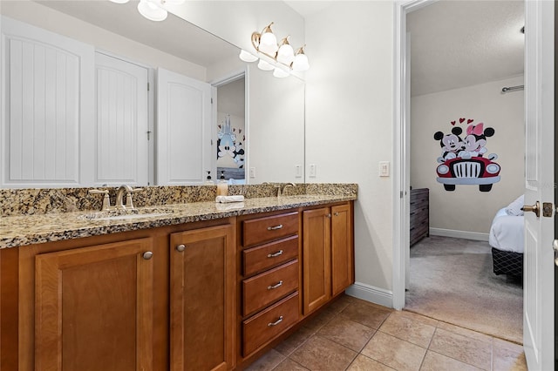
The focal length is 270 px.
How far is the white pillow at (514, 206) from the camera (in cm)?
300.7
